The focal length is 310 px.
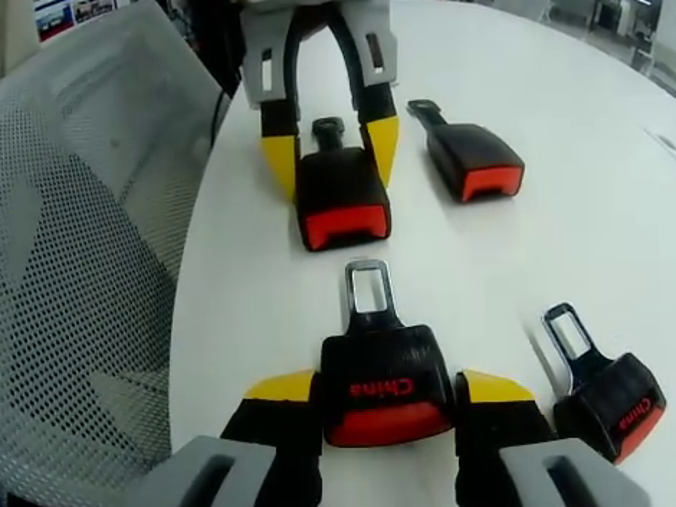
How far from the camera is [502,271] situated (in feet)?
0.51

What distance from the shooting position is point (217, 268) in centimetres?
17.5

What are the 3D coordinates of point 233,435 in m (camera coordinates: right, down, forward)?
(-0.029, 0.048, 0.067)

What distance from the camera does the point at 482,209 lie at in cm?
18.6

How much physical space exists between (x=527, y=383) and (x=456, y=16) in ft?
3.21

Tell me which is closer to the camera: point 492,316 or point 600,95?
point 492,316

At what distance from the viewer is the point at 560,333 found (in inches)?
4.63

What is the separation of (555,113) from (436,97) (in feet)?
0.51

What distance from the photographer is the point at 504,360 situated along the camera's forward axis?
123 millimetres

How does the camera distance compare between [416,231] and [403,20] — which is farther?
[403,20]

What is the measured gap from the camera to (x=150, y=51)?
234 millimetres

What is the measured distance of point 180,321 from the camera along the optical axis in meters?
0.15

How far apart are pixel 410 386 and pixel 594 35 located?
4.79 metres

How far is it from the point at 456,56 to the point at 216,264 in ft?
1.50

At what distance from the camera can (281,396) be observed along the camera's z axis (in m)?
0.09

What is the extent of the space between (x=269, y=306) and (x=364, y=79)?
0.462 ft

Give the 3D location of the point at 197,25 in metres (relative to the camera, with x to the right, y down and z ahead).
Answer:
(-0.558, -0.829, 0.805)

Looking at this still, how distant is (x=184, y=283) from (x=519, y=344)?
0.626 ft

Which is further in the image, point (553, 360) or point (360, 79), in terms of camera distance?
point (360, 79)

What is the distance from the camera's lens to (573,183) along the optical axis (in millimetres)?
197

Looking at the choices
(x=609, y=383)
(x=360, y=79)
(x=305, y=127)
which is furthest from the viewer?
(x=305, y=127)

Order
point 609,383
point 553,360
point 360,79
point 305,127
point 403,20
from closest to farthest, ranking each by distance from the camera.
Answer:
1. point 609,383
2. point 553,360
3. point 360,79
4. point 305,127
5. point 403,20

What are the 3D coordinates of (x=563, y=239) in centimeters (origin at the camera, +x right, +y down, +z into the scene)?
(14.9, -0.9, 16.3)
